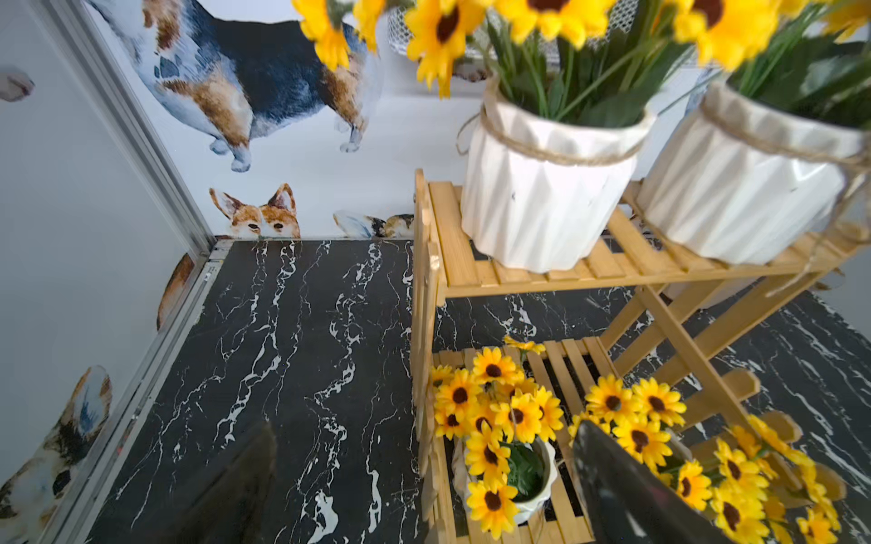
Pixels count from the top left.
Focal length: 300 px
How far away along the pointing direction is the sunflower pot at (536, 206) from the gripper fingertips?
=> I'd say 3.4in.
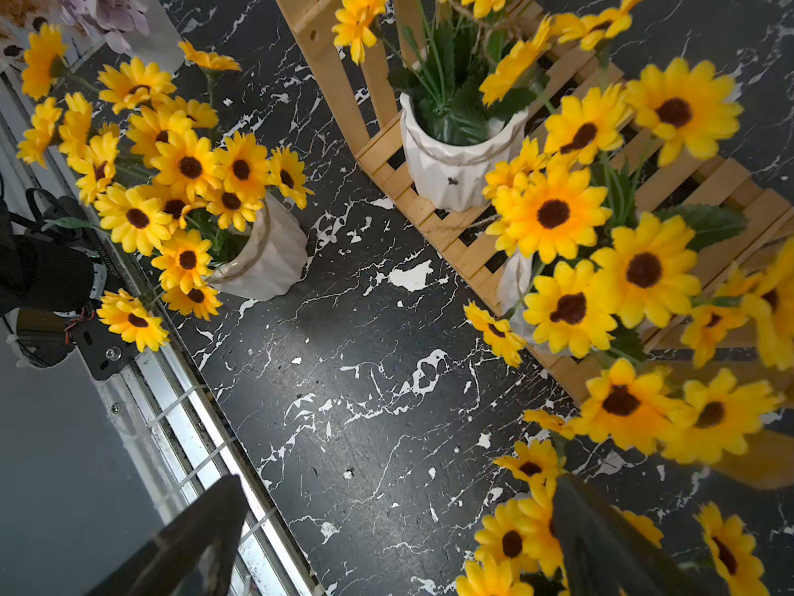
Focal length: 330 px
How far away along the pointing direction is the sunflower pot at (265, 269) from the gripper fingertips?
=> I'd say 7.6in.
